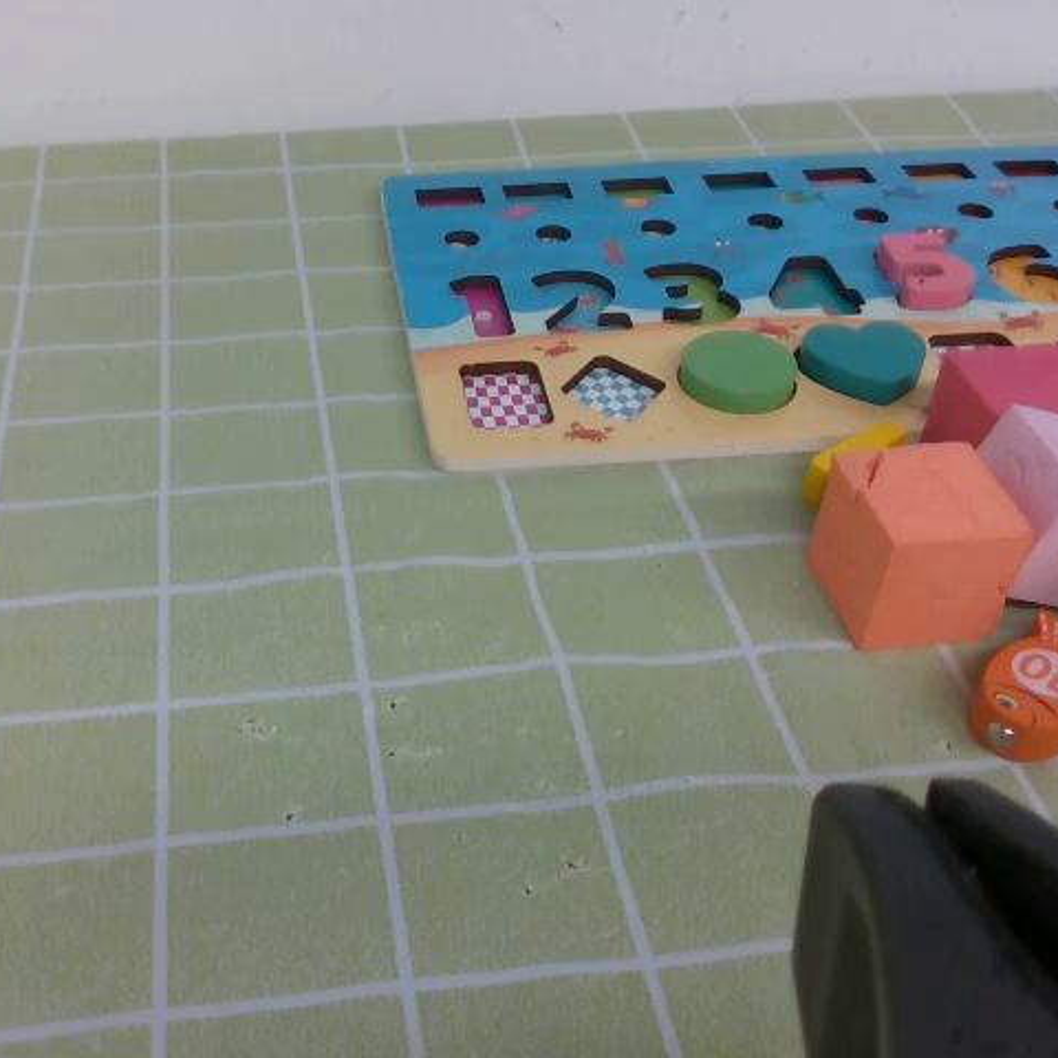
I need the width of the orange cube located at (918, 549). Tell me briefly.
The orange cube located at (918, 549) is roughly 5.2 centimeters across.

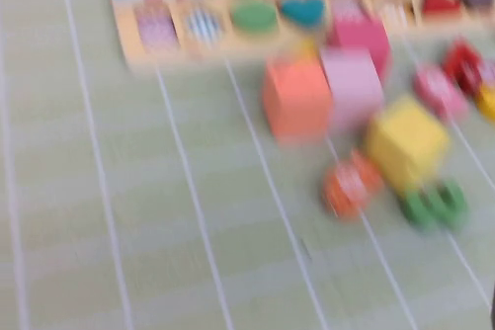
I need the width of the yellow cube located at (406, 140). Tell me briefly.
The yellow cube located at (406, 140) is roughly 4.6 centimeters across.

